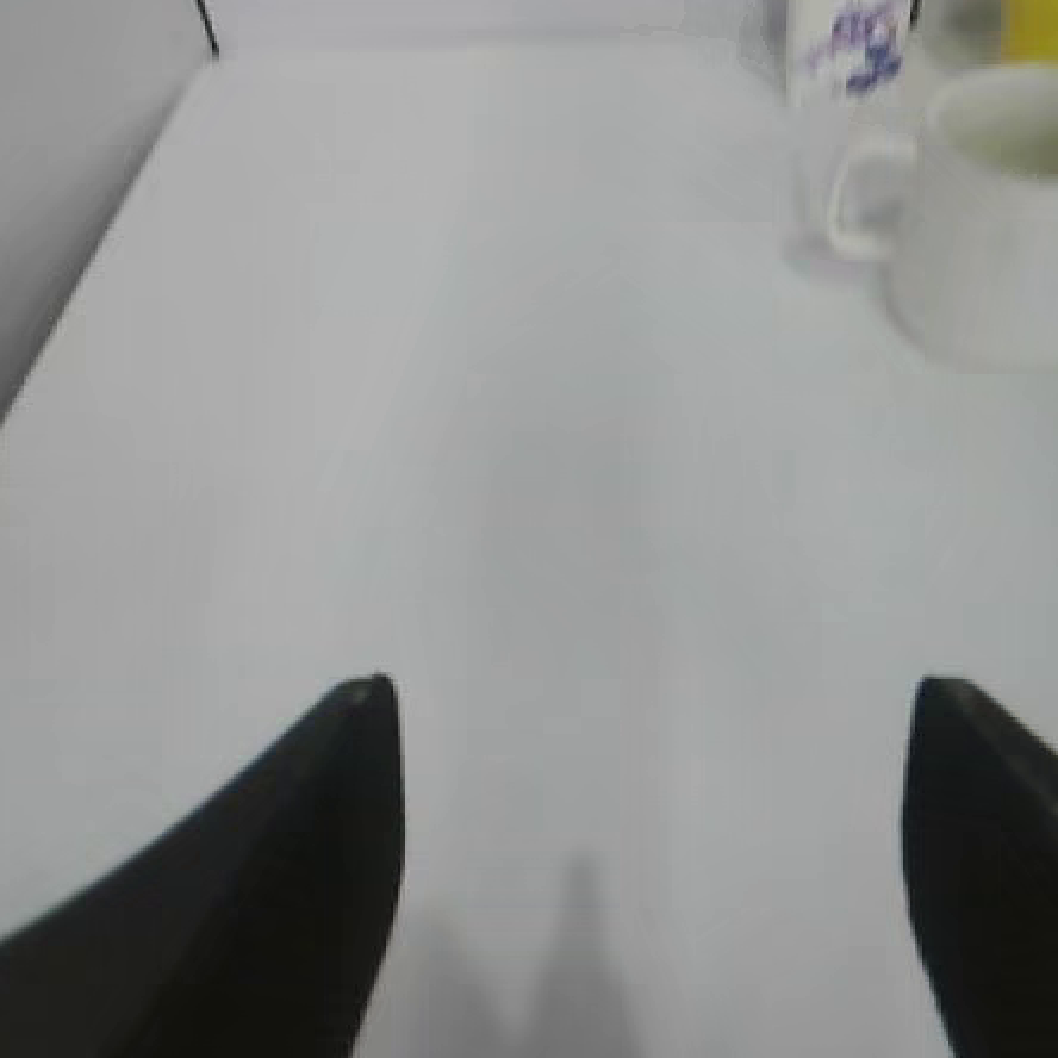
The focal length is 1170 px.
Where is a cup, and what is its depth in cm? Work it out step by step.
Pixel: (1009, 251)
Edge pixels: (943, 359), (1027, 66)
Size in pixels = √((1027 − 943)² + (359 − 66)²) = 305 px
Real size ≈ 11.3 cm
Distance from the camera = focal length × real size ÷ size in pixels = 1170 × 11.3 ÷ 305 = 43.3 cm
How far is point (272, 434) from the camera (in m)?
0.445
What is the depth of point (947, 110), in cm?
44.0
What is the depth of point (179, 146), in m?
0.592
